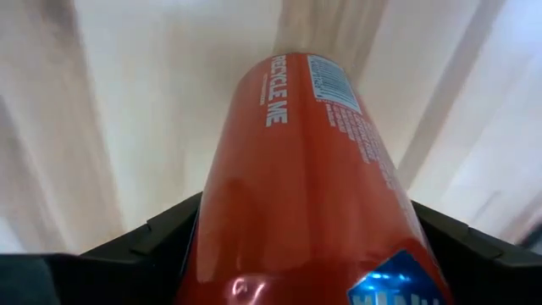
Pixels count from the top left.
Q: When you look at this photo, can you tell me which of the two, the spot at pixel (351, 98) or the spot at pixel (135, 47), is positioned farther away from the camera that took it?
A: The spot at pixel (135, 47) is more distant.
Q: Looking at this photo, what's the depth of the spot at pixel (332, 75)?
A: I'd say 10.2cm.
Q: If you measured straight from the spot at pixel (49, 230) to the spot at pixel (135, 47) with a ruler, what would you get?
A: roughly 15.6cm
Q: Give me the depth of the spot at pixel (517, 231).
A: I'd estimate 23.1cm.
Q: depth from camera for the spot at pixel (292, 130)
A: Somewhere near 7.5cm.
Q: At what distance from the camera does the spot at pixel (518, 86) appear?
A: 15.0cm from the camera.
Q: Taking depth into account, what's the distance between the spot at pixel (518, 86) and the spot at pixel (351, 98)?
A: I get 12.2cm.
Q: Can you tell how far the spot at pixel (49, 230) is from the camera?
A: Estimated at 19.2cm.
